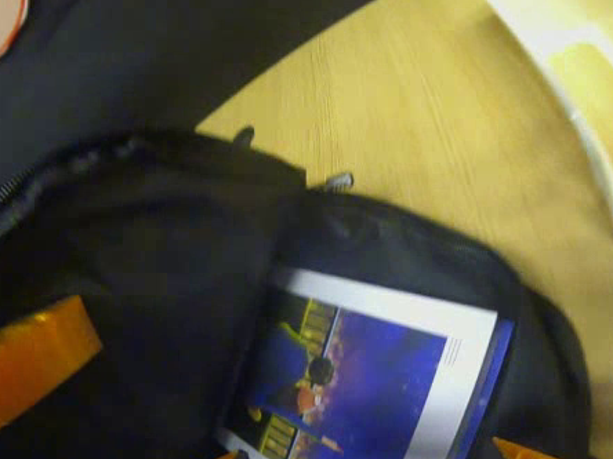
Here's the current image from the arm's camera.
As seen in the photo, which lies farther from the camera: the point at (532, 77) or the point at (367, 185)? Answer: The point at (367, 185).
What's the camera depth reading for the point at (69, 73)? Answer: 56.9 cm.
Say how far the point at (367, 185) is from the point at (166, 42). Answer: 39.9 cm.
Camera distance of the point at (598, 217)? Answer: 24.4 cm.
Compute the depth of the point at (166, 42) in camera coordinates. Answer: 56.1 cm.
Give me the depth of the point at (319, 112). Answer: 52.0 cm.
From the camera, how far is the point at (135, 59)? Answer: 58.2 cm.
